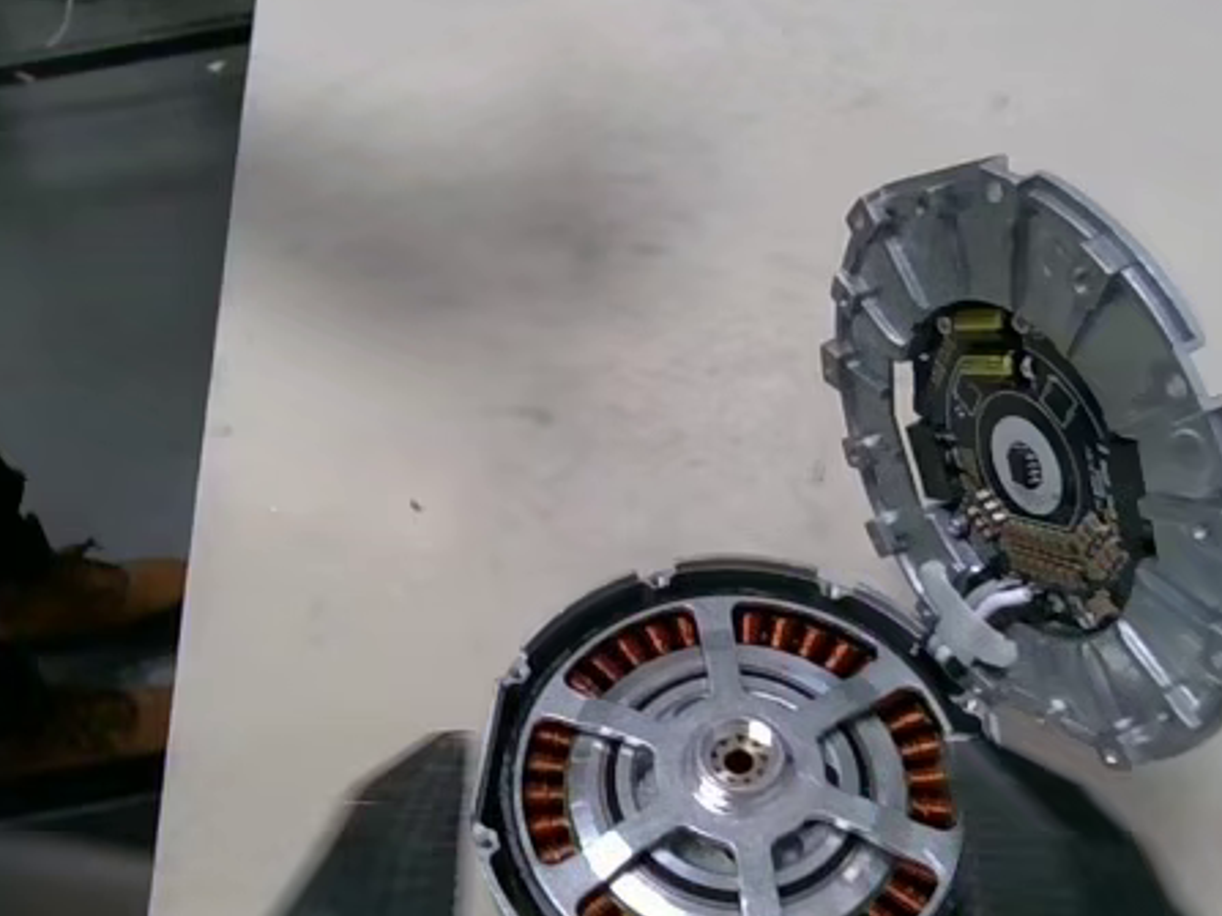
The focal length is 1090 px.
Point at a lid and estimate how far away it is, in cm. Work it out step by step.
Position in the image: (1073, 518)
Edge pixels: (960, 168), (1143, 759)
Size in pixels = √((1143 - 960)² + (759 - 168)²) = 619 px
True size ≈ 8.0 cm
Depth = focal length × true size / size in pixels = 1090 × 8.0 / 619 = 14.1 cm
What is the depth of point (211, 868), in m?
0.197
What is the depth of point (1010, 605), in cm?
16.9
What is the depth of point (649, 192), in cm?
32.5
